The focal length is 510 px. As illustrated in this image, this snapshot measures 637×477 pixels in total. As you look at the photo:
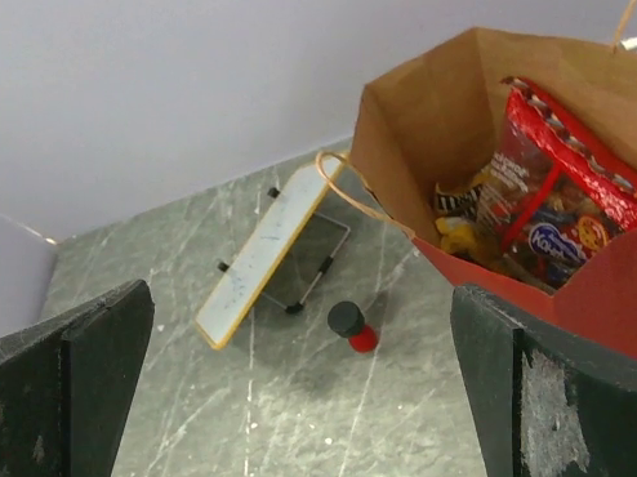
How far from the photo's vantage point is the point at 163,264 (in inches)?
35.86

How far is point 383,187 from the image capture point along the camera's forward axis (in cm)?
47.8

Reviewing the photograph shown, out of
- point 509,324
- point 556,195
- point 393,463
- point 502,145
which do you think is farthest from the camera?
point 393,463

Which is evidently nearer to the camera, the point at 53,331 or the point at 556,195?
the point at 53,331

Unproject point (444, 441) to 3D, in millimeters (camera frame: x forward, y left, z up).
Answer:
(559, -138, -224)

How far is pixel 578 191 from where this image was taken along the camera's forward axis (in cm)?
44.0

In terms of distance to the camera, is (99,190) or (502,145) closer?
(502,145)

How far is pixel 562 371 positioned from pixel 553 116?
1.446ft

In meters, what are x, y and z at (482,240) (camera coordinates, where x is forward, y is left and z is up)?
(0.588, -0.191, -0.002)

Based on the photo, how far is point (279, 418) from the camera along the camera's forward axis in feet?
2.170

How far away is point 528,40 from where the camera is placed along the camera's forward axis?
453mm

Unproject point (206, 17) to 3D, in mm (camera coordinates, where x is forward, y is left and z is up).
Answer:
(674, 150, 297)

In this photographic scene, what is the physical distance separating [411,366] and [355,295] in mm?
131

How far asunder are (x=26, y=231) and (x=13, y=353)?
113.3 centimetres

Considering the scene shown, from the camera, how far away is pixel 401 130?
566 millimetres

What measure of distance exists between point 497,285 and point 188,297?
600 mm

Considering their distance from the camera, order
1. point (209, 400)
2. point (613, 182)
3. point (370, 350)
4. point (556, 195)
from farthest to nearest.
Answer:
point (209, 400)
point (370, 350)
point (556, 195)
point (613, 182)

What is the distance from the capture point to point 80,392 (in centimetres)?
10.2

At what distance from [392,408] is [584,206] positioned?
12.41 inches

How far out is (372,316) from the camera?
675 mm

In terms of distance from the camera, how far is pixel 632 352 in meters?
0.406

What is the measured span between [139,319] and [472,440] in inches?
19.69

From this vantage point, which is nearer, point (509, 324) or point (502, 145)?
point (509, 324)
